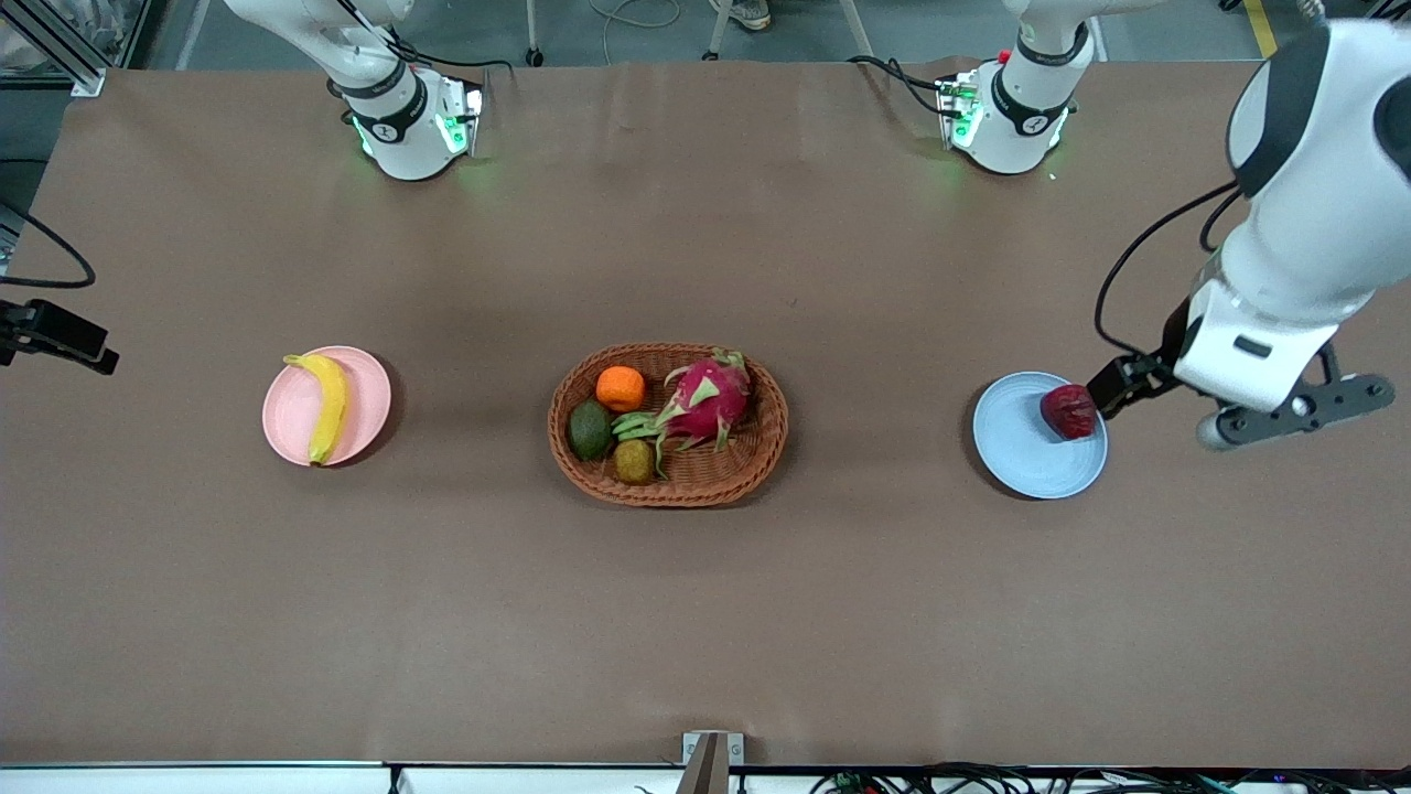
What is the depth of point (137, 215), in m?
1.274
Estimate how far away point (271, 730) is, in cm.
98.1
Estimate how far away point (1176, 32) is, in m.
2.469
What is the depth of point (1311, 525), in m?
1.050
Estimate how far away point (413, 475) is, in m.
1.105
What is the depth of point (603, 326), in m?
1.187
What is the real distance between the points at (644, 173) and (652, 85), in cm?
19.6
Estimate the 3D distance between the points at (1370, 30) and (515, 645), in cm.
104.5
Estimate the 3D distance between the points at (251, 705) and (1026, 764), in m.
1.040
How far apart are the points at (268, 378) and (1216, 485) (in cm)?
145.9
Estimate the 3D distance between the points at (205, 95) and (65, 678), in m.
1.024
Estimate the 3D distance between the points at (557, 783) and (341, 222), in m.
0.973
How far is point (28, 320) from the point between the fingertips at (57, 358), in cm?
12.1
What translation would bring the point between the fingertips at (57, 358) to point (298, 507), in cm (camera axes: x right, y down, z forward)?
-3.0, 20.0, 43.8
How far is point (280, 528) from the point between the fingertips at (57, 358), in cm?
48.9
